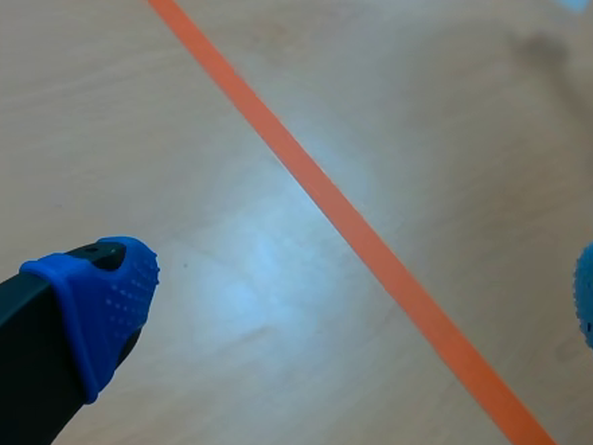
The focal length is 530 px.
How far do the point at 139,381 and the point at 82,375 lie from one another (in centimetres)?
17.9

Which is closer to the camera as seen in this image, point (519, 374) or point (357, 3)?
point (519, 374)

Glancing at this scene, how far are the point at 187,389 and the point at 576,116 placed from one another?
0.340 meters

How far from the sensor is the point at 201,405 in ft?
0.836

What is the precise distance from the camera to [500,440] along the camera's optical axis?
10.08 inches

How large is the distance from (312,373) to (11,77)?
27.8 cm

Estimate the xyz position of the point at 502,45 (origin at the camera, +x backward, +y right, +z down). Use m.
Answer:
(-0.433, 0.171, -0.148)

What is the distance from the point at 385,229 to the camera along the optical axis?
12.61 inches

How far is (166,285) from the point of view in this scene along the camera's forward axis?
288 millimetres

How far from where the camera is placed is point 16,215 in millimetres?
303

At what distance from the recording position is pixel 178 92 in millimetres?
368

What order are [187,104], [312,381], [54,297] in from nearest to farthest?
[54,297]
[312,381]
[187,104]

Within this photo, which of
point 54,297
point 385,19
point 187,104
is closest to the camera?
point 54,297

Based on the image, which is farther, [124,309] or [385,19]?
[385,19]

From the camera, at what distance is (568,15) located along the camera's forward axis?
0.465m

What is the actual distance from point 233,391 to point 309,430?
42mm

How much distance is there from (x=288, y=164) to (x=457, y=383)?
167 mm

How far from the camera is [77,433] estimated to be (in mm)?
243

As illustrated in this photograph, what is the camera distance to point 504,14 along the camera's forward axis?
1.500 feet

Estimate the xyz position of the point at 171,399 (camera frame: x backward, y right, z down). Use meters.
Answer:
(-0.255, -0.060, 0.086)

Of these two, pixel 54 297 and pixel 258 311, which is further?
pixel 258 311

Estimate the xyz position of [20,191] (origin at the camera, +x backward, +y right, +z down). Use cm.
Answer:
(-31.3, -15.9, -1.8)

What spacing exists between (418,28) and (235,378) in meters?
0.320
